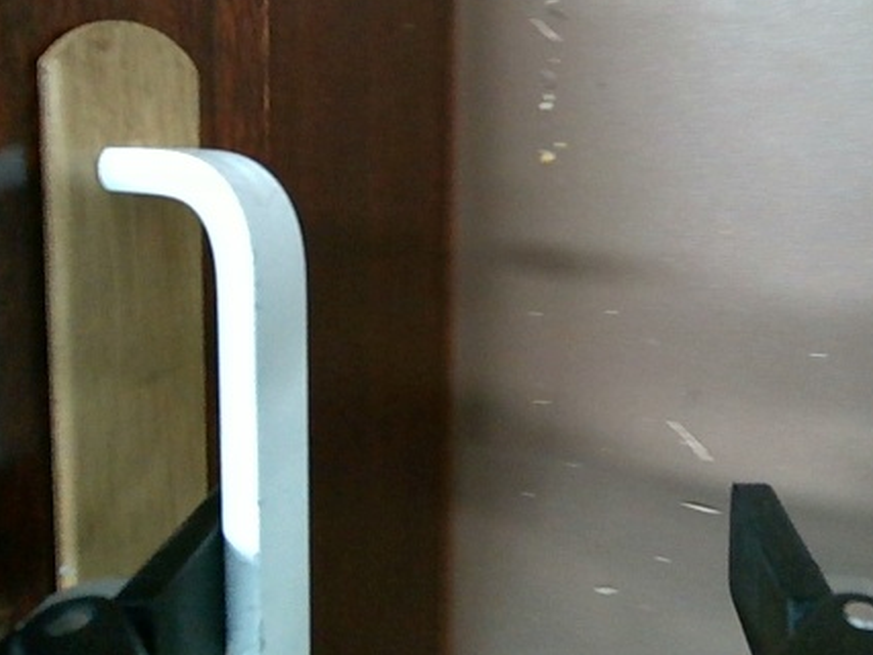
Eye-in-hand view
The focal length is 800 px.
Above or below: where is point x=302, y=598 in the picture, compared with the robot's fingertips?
below
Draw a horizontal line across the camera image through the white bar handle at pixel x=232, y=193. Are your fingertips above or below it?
below
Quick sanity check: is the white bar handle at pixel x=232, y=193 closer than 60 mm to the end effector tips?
nope
